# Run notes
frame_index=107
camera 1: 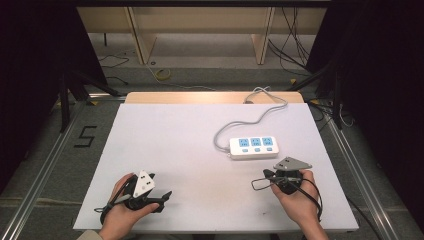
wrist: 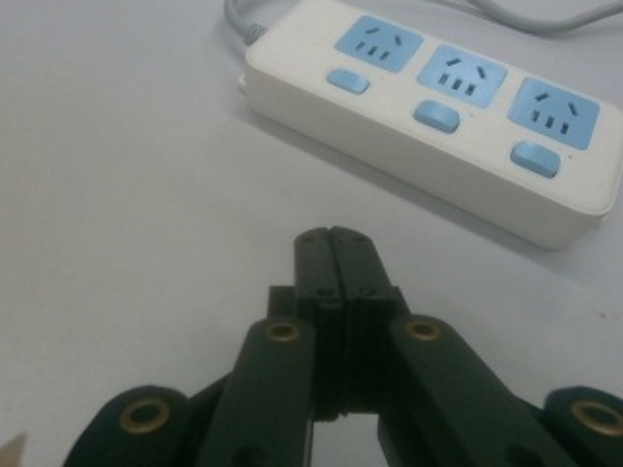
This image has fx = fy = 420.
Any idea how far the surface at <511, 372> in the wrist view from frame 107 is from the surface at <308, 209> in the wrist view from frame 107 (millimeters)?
101

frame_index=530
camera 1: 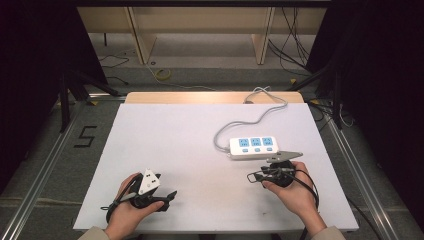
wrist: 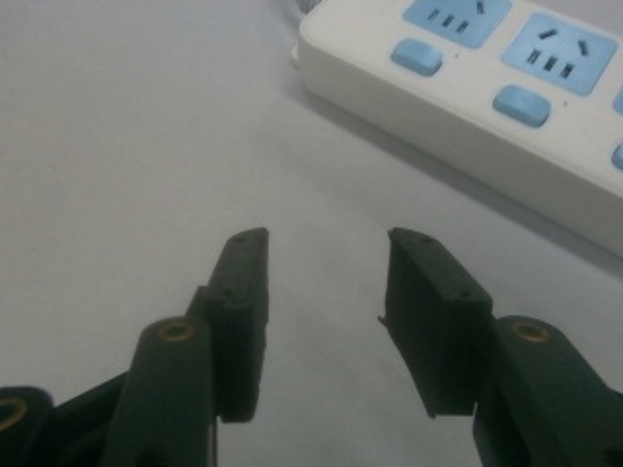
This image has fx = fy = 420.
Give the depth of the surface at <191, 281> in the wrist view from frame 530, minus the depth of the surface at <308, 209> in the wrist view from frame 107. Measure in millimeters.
-32

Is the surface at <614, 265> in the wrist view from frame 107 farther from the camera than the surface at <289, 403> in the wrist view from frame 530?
yes

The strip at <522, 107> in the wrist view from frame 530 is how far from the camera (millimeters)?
149

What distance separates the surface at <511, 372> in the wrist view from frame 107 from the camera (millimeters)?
157

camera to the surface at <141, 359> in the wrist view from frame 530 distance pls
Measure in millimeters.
61

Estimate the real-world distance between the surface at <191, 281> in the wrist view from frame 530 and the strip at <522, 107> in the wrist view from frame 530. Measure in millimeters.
132

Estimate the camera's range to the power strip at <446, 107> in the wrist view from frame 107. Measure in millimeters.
179

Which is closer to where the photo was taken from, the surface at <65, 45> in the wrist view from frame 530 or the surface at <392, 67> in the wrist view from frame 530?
surface at <392, 67> in the wrist view from frame 530

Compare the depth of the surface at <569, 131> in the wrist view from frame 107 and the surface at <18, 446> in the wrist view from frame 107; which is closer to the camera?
surface at <18, 446> in the wrist view from frame 107

